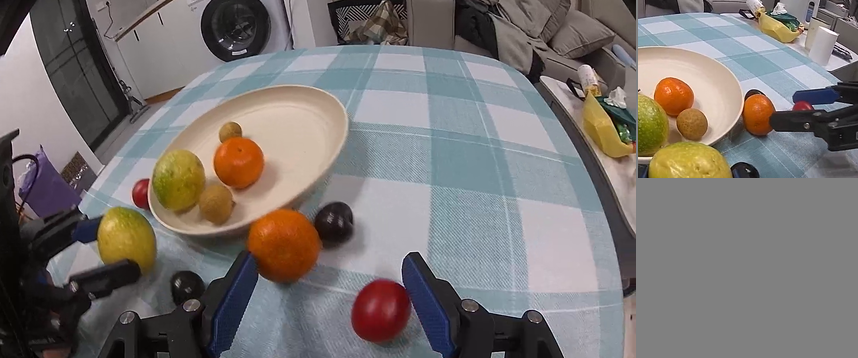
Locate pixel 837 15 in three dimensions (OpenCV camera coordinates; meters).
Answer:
(0.669, -0.531, 1.332)

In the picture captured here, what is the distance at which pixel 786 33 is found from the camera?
84.3cm

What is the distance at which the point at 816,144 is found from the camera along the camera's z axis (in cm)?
23.7

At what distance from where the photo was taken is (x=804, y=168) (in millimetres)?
201

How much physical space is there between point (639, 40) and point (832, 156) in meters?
0.400

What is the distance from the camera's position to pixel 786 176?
186 mm

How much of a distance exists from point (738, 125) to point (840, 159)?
0.444ft

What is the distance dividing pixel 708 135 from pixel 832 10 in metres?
1.556

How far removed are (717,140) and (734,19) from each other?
1.774ft

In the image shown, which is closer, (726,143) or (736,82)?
(726,143)

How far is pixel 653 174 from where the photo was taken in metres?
0.091

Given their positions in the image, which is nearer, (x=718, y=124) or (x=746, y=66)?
(x=718, y=124)

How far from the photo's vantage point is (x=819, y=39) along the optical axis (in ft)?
2.413

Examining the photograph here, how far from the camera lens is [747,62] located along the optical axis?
36.9 centimetres

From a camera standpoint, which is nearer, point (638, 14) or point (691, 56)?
point (691, 56)

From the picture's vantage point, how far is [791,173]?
19.0cm

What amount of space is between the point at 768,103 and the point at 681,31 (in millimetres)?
318

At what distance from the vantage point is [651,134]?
142mm

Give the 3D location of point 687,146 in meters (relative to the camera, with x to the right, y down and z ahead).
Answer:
(-0.032, 0.031, 0.104)

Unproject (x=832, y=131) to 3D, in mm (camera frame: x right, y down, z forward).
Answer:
(67, 29, 149)

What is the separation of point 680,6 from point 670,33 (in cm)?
108.9

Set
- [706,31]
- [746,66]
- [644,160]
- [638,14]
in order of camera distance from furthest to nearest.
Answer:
[638,14]
[706,31]
[746,66]
[644,160]

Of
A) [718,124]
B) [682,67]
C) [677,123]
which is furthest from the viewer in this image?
[682,67]
